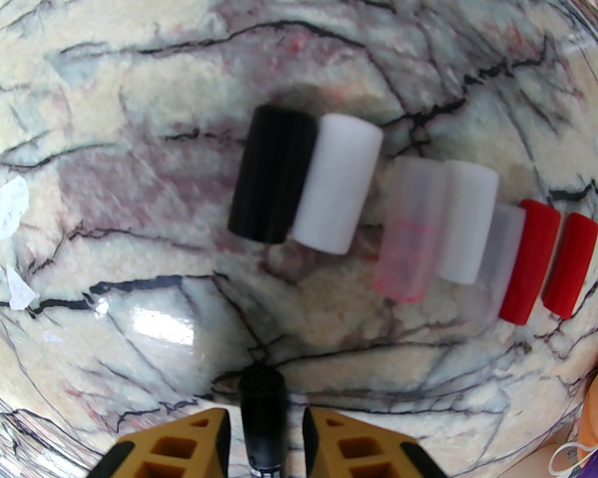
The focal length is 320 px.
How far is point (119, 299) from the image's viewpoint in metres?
0.09

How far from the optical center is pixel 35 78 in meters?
0.08

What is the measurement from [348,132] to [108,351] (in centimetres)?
10.6

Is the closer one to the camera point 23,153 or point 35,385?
point 23,153

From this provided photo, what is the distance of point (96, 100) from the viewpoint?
0.08 metres

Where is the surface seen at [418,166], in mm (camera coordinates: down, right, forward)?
(-19, 37, 70)

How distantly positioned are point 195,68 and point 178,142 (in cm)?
2.2

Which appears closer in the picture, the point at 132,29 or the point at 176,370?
the point at 132,29

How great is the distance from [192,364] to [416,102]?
0.11 meters

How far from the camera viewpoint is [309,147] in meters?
0.07

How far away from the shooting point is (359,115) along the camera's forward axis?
0.08 metres

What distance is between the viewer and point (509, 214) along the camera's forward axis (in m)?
0.07

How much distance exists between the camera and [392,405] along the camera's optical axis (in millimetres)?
96

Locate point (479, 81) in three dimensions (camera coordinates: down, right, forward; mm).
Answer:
(-50, 65, 69)

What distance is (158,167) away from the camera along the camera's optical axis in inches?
3.26

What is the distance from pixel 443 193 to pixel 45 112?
0.417 ft

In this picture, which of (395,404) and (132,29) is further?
(395,404)

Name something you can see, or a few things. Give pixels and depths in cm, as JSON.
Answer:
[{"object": "marble table", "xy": [139, 139], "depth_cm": 8.1}]
